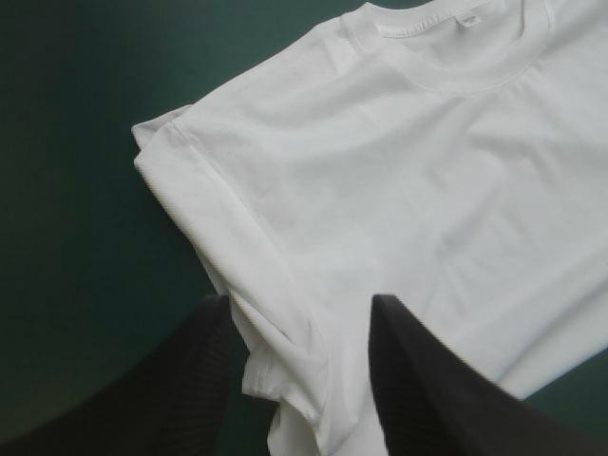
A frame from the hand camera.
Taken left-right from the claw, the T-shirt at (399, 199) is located 0.073 metres to the right.
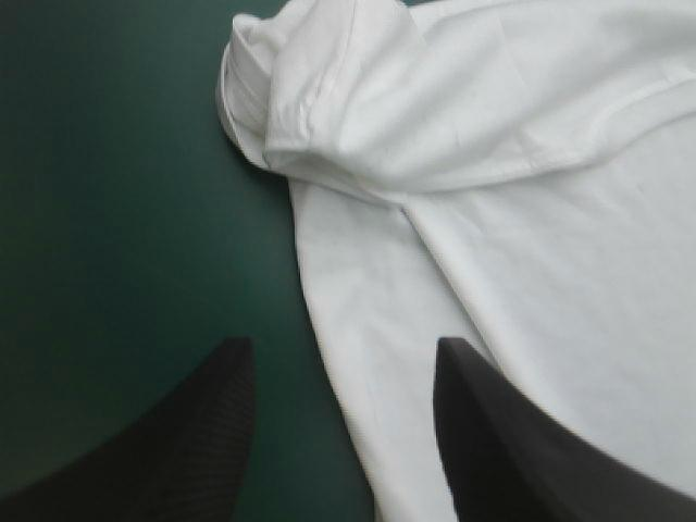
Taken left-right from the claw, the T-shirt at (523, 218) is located 0.101 metres to the right.
